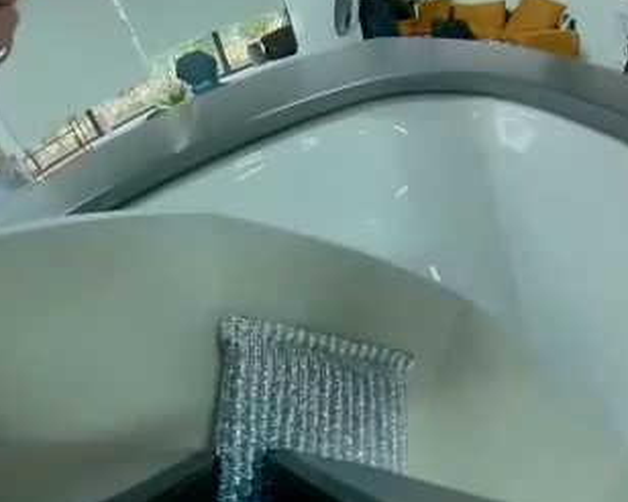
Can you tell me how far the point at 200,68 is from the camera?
2873 mm

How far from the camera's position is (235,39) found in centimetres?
305.3

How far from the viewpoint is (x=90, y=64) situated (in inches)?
98.48

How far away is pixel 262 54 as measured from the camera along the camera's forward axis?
3201 millimetres

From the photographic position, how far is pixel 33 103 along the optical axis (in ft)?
7.78

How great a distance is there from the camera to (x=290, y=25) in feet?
10.27

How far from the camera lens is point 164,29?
105.31 inches

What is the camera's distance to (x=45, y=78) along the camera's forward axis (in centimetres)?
233.5
